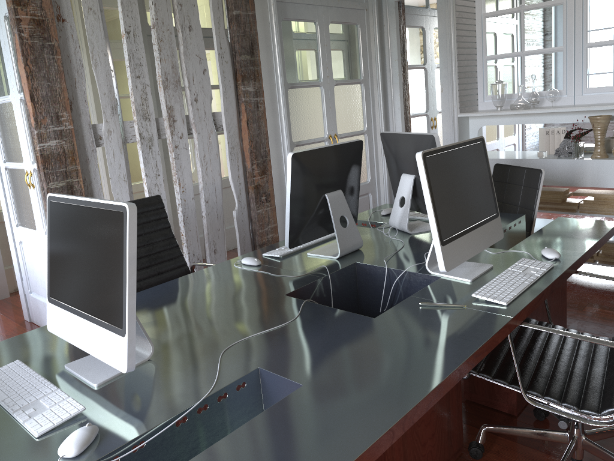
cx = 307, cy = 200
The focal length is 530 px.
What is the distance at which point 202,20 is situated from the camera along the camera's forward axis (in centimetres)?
626

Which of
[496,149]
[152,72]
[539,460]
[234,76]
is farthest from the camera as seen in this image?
[496,149]

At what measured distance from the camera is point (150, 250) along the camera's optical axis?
2554 millimetres

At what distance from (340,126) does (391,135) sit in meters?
1.50

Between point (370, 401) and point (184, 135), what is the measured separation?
2.24m

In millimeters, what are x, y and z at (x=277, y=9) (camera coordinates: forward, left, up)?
(3583, 200, 1291)

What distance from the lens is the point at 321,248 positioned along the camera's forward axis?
2456mm

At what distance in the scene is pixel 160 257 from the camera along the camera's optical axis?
8.47 ft

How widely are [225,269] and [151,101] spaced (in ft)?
3.86

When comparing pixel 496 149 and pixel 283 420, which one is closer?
pixel 283 420

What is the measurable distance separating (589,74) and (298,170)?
8.90 ft

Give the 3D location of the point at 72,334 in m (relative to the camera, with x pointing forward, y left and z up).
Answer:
(1.49, 0.66, -0.37)

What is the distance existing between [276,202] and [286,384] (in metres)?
2.32

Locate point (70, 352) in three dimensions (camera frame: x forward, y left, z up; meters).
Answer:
(1.62, 0.72, -0.46)

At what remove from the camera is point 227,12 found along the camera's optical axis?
3.29 m

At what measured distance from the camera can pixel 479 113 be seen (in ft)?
13.2

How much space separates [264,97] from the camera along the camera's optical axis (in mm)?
3486

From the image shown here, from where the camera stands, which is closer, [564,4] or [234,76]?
[234,76]

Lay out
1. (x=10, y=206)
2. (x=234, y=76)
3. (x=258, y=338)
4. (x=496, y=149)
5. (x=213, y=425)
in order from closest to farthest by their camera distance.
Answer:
(x=213, y=425) < (x=258, y=338) < (x=234, y=76) < (x=10, y=206) < (x=496, y=149)

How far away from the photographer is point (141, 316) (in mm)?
1850

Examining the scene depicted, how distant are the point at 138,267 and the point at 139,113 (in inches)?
35.0

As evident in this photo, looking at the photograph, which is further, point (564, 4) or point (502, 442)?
point (564, 4)

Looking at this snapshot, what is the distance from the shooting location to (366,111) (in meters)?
4.39
